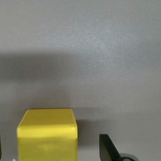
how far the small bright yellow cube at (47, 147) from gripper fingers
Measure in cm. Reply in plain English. Measured from the fingertips, the small bright yellow cube at (47, 147) is 2.6 centimeters away.
